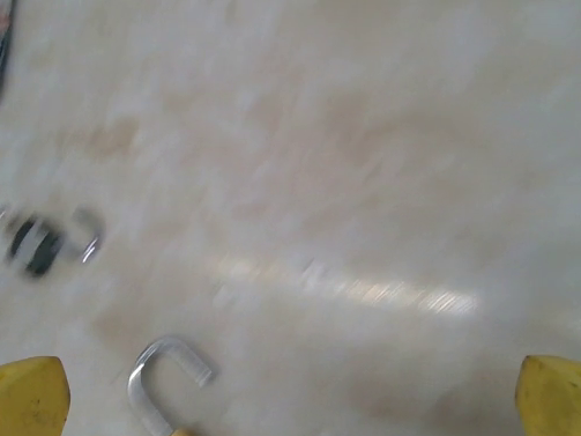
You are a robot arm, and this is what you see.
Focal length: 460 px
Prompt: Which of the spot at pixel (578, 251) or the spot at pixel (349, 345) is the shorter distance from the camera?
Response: spot at pixel (578, 251)

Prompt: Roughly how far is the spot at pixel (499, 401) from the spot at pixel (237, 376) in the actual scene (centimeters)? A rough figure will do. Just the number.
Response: 12

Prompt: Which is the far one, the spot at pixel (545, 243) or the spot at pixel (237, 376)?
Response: spot at pixel (237, 376)

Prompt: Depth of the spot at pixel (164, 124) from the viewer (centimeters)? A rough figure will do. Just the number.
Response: 27

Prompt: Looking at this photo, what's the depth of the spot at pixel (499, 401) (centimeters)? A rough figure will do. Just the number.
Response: 17

